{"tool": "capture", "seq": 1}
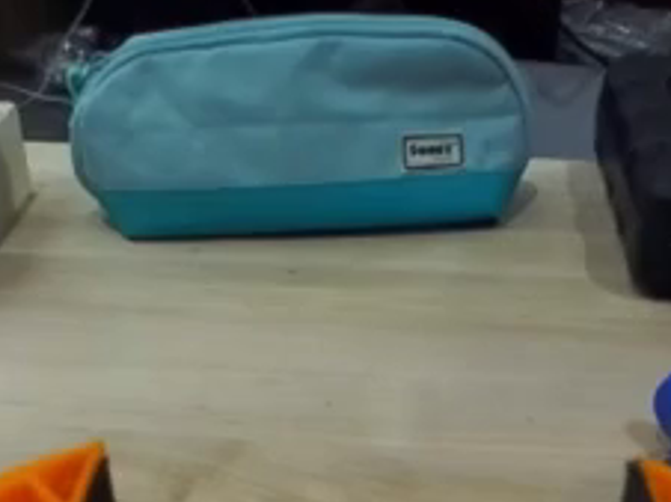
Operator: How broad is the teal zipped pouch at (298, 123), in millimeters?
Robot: 108 mm.
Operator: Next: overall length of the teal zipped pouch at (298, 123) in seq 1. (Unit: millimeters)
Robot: 239 mm.
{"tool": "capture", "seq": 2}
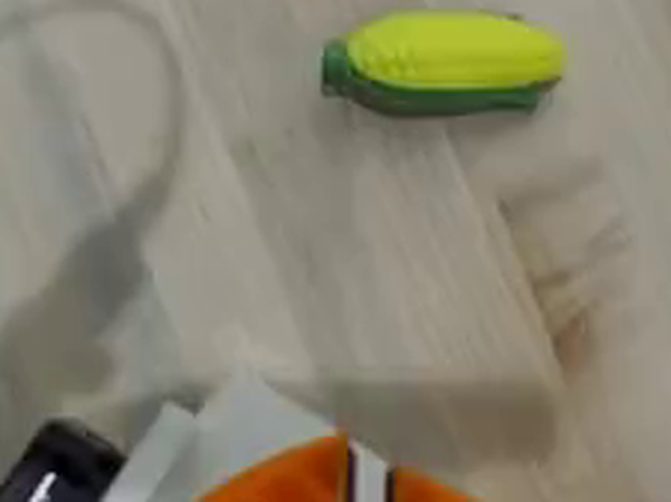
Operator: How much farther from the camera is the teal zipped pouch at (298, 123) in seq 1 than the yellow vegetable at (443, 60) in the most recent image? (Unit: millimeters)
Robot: 159 mm.
